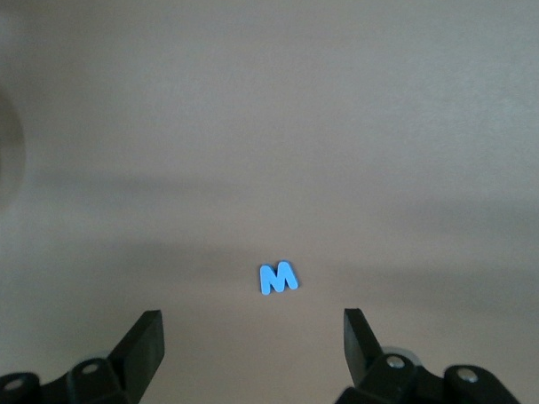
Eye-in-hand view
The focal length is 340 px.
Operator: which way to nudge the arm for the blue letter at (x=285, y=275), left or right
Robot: Right.
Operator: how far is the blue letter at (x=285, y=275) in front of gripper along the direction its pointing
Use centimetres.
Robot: Approximately 18.3 centimetres.
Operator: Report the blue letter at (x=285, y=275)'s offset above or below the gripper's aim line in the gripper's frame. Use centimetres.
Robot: Down 4.7 centimetres.
